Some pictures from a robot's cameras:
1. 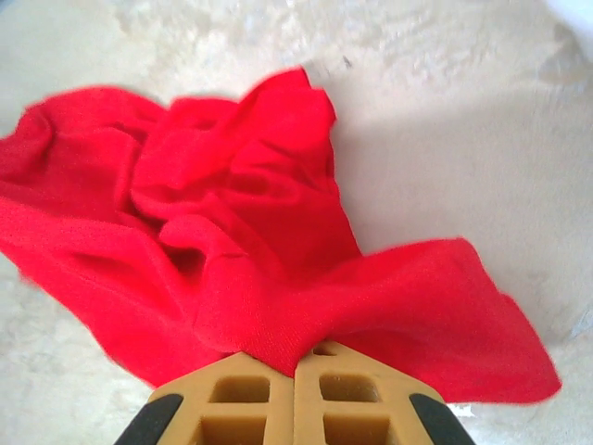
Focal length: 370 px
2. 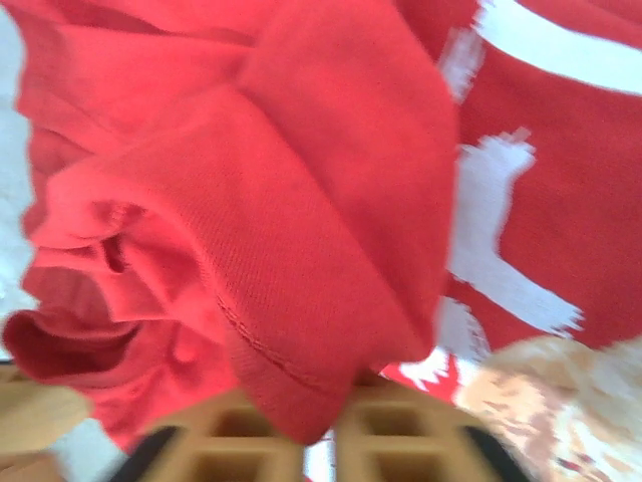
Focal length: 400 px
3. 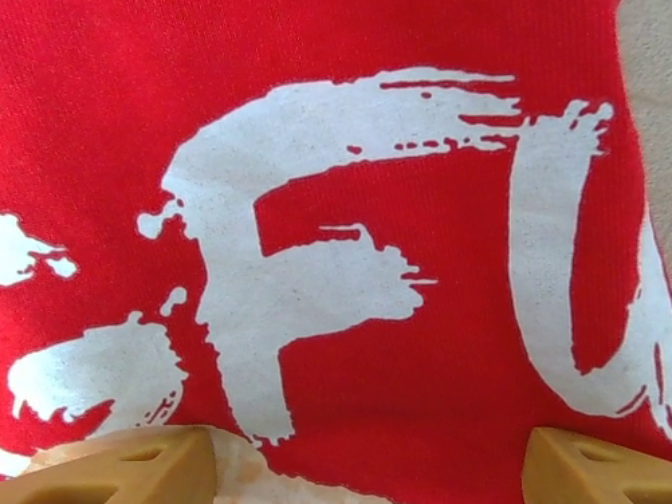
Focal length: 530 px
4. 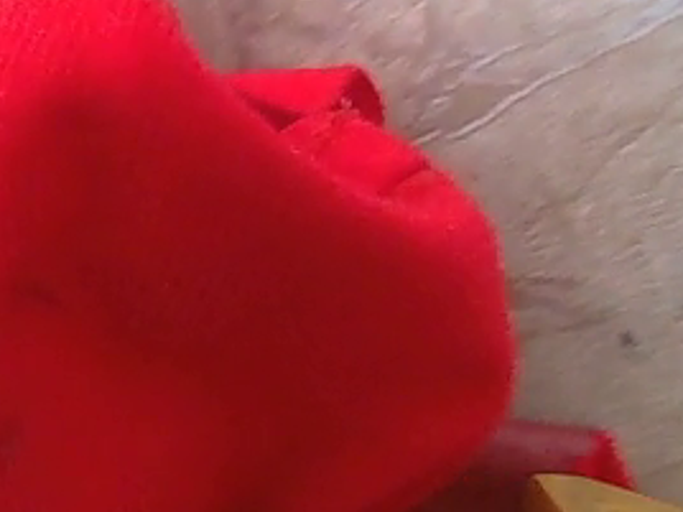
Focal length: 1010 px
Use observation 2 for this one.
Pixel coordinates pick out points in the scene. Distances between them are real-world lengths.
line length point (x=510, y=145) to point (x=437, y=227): 0.027m
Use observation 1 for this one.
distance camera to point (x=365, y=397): 0.073m
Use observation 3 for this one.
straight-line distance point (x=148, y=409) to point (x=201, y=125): 0.050m
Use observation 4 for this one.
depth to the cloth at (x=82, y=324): 0.058m
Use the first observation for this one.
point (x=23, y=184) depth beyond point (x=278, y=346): 0.341m
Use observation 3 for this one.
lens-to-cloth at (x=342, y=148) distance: 0.076m
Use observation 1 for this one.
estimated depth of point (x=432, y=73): 0.257m
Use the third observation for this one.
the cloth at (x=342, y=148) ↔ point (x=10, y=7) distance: 0.051m
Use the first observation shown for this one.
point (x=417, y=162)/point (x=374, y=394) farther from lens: point (x=417, y=162)
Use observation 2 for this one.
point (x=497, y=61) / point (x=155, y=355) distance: 0.176m
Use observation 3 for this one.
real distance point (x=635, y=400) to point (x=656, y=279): 0.019m
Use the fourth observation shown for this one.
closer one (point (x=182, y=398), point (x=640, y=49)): point (x=182, y=398)
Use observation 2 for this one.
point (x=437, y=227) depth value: 0.100m
